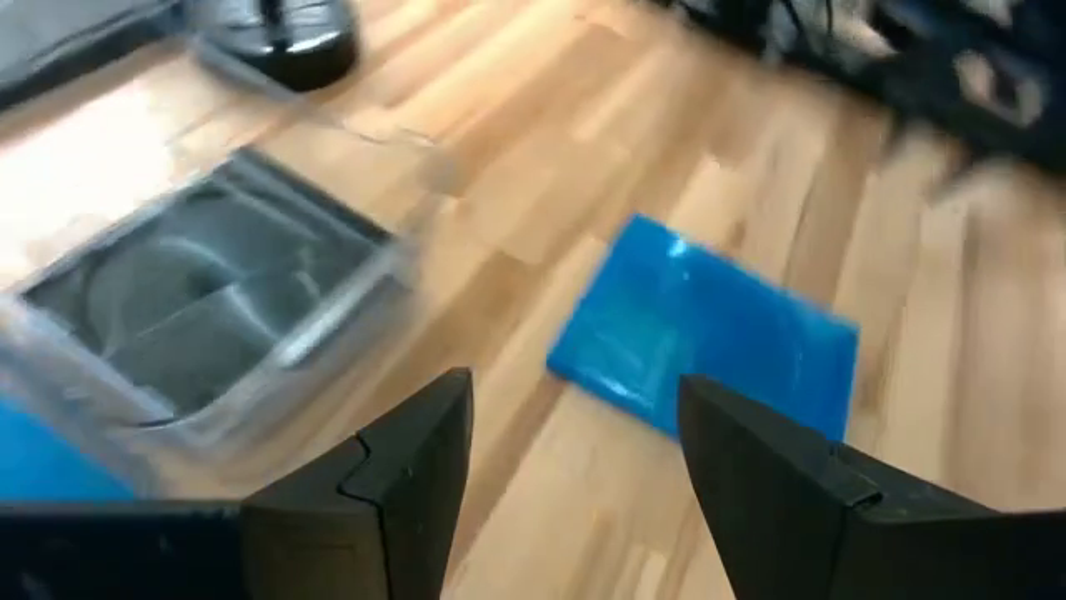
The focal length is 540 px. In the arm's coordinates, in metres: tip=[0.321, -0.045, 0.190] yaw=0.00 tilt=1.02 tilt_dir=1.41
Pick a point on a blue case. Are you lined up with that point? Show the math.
Blue case: at (678, 315)
Where the gripper would land, going straight down: (462, 575)
Error right in the picture ≈ 0.127 m
Error up in the picture ≈ 0.159 m
Picture right, in the arm's axes = (cos(yaw), sin(yaw)) = (cos(0.00), sin(0.00)) = (1.000, 0.000)
Picture up, in the arm's axes = (-sin(yaw), cos(yaw)) = (0.000, 1.000)
Move = error right · picture right + error up · picture up = 0.127 · (1.000, 0.000) + 0.159 · (0.000, 1.000) = (0.127, 0.159) m
New position = tip + move = (0.321, -0.045) + (0.127, 0.159) = (0.448, 0.114) m
Distance to move = √(0.127² + 0.159²) = 0.203 m
Lined up (within 0.02 m)? 0.203 ≥ 0.02, so no
